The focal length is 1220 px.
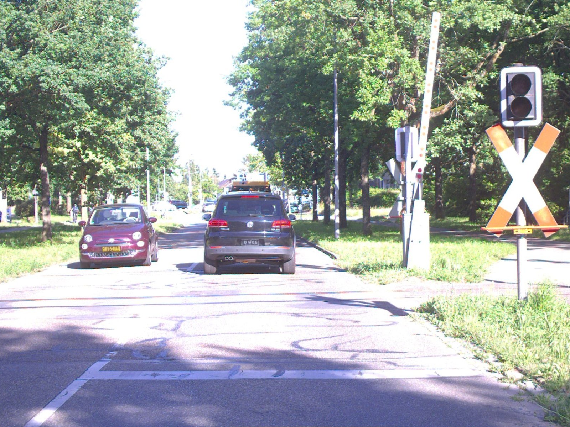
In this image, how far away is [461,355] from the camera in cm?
1151

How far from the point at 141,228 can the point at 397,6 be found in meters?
9.36

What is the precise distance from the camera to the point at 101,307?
17266 mm

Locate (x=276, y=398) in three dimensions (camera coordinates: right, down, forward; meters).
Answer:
(-0.07, 1.36, 9.05)

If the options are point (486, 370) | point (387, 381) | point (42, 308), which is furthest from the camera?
point (42, 308)

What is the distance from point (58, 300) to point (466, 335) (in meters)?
7.82

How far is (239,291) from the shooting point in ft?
64.4

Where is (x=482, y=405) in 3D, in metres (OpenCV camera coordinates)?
(1.42, 1.38, 8.78)

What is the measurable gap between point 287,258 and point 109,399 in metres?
14.5

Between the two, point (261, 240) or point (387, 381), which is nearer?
point (387, 381)

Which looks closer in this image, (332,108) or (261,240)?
(261,240)

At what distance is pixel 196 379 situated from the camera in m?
10.1

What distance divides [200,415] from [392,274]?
14.0m

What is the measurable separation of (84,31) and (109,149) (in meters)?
23.6

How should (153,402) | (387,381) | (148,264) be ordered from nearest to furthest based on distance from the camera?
(153,402), (387,381), (148,264)

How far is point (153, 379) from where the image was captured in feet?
33.1

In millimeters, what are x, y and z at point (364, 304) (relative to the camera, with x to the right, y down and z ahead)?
(1124, 1271, 17127)

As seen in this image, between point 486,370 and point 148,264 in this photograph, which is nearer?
point 486,370

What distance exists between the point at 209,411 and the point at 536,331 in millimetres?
4432

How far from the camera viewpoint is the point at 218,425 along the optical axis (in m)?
7.96

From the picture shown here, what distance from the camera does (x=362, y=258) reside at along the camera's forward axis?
29113mm

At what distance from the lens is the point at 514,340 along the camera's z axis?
11.6m

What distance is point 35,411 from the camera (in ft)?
28.2
